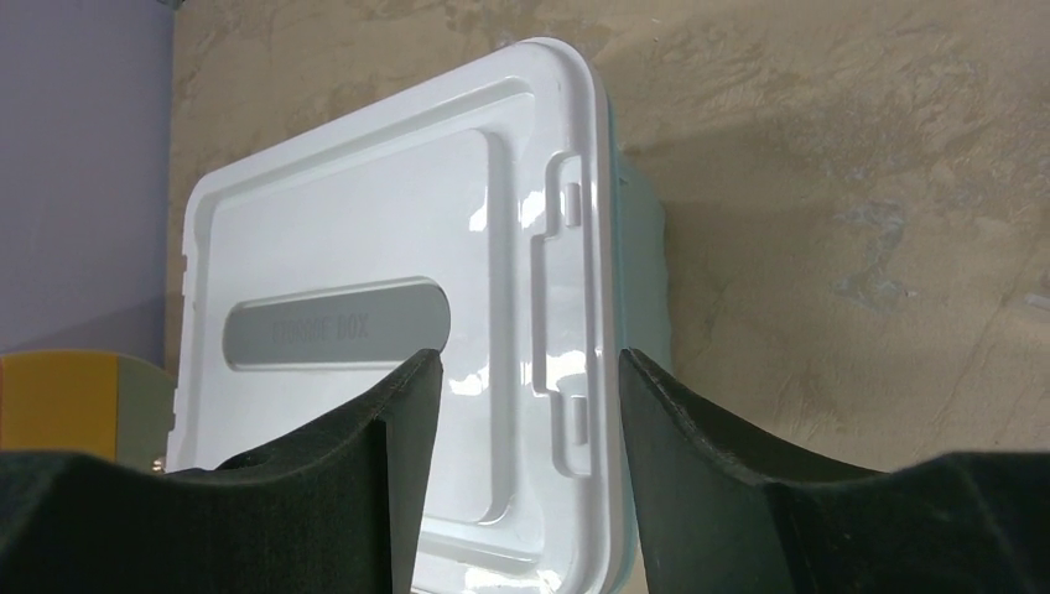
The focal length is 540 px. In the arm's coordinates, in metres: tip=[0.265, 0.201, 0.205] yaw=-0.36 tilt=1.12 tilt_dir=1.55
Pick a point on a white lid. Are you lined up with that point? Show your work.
White lid: at (442, 191)
Spot straight below the gripper: (595, 362)
Offset right in the image ≈ -0.065 m
Offset up in the image ≈ 0.070 m
Image right, in the arm's axes = (cos(yaw), sin(yaw)) = (cos(-0.36), sin(-0.36)) = (0.936, -0.352)
Image up, in the arm's axes = (-sin(yaw), cos(yaw)) = (0.352, 0.936)
Move = offset right × image right + offset up × image up = -0.065 × (0.936, -0.352) + 0.070 × (0.352, 0.936) = (-0.036, 0.088) m
Target = tip + move = (0.265, 0.201) + (-0.036, 0.088) = (0.229, 0.289) m
Length of the move = √((-0.036)² + 0.088²) = 0.095 m
Lined up (within 0.02 m)? 0.095 ≥ 0.02, so no
